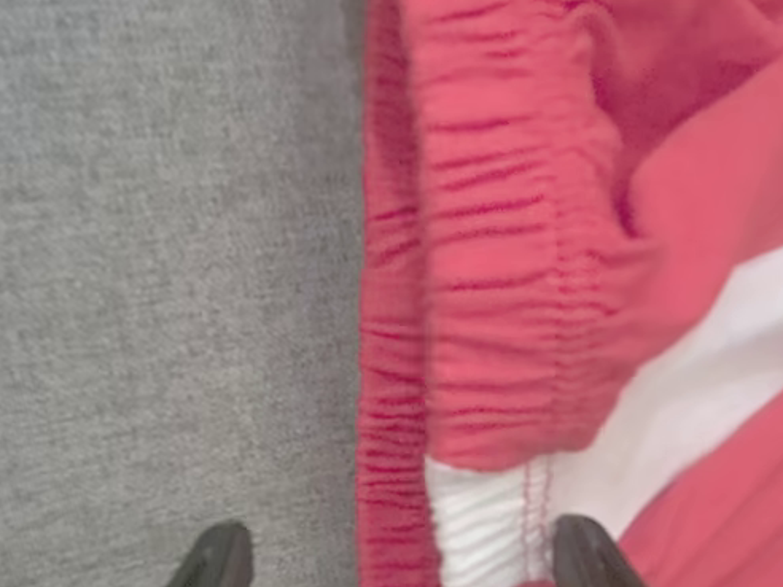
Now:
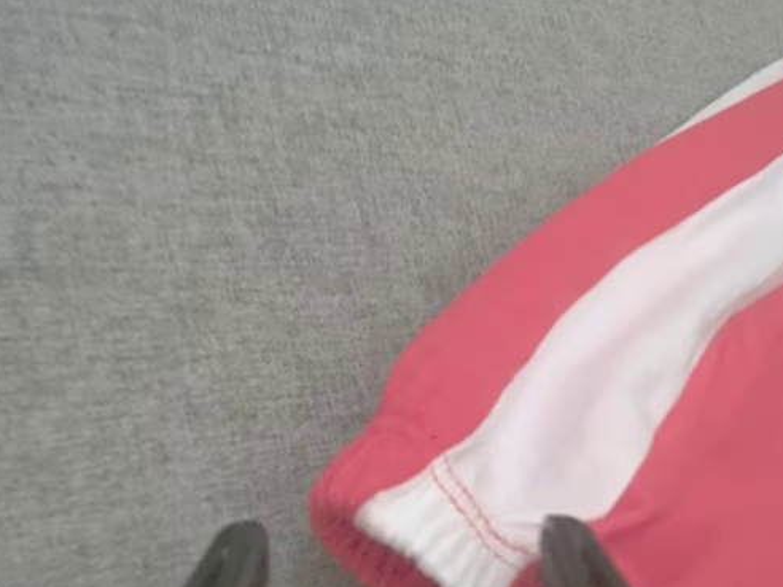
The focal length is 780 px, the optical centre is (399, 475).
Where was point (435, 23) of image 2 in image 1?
out of view
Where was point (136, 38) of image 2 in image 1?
out of view
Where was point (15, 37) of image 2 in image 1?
out of view
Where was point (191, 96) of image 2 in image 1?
out of view
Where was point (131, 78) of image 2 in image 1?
out of view
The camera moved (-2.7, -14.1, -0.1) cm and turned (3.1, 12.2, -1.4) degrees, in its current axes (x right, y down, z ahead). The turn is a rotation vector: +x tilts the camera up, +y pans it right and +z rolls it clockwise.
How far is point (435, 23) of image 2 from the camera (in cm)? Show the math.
Same point in image 1: out of view, so can't triangulate
Depth by eye ~ 16.6 cm
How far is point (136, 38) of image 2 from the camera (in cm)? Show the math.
Same point in image 1: out of view, so can't triangulate
Depth by eye ~ 12.7 cm
